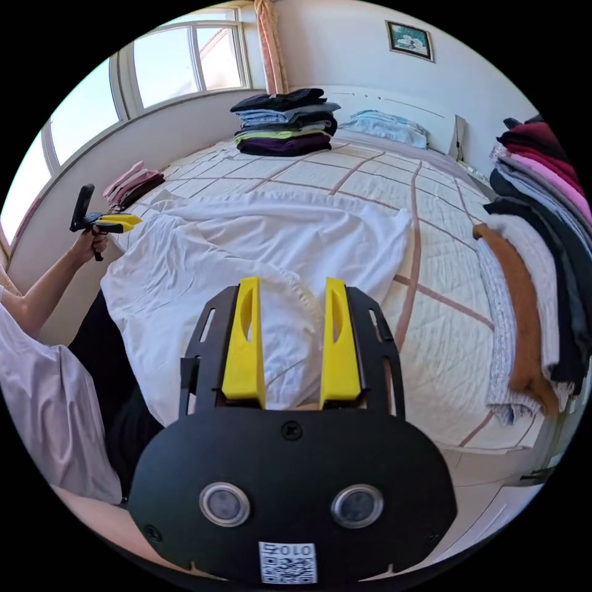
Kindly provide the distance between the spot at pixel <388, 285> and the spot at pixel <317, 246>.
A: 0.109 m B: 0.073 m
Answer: A
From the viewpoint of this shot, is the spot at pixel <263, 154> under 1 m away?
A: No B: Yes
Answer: B
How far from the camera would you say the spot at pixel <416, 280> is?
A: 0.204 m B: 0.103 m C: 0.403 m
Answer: A
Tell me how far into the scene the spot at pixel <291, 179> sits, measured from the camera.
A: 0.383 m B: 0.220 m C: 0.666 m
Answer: A
